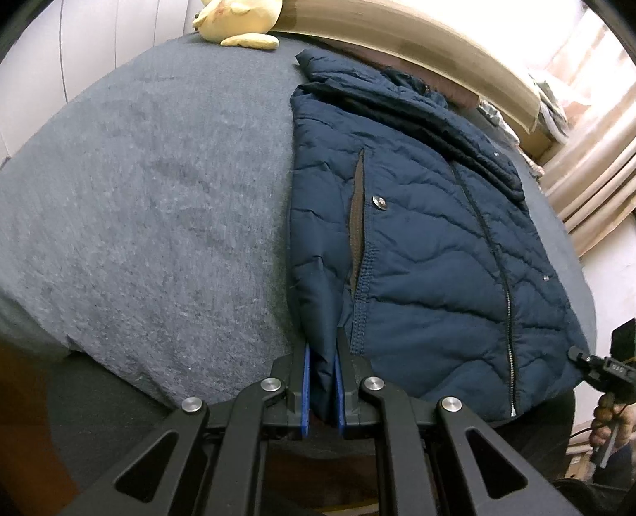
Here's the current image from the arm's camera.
> the depth at the surface at column 222, row 129? Round it.
21 cm.
> the depth at the grey bed at column 152, row 216? Round it.
15 cm.
> the depth at the navy quilted puffer jacket at column 421, row 250? Round it.
19 cm.
> the depth at the surface at column 241, row 472? Round it.
4 cm.
